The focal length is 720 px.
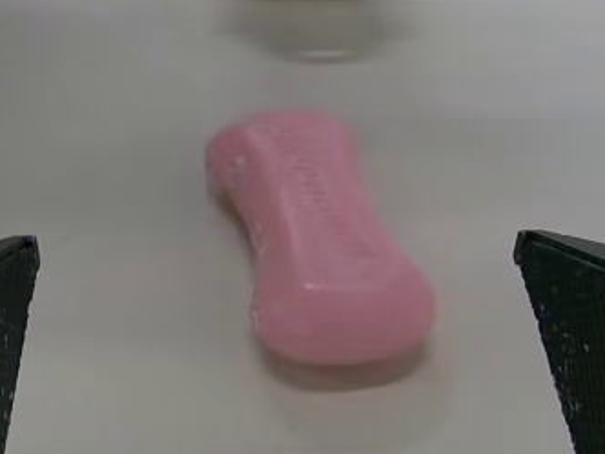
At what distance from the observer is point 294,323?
0.172 m

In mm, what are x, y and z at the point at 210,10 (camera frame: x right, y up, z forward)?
(-39, 91, 297)

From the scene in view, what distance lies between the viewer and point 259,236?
0.192m

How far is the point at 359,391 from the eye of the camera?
187 mm

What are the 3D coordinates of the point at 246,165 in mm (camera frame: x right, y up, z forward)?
(-16, 18, 204)

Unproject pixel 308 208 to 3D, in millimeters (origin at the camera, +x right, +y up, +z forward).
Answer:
(1, 5, 191)

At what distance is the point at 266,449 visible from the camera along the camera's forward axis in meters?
0.171

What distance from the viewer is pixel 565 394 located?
0.097 metres

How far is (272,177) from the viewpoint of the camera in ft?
0.651

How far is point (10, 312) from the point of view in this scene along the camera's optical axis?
0.088 m

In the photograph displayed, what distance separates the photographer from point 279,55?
283 millimetres

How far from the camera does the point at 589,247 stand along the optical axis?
0.307ft
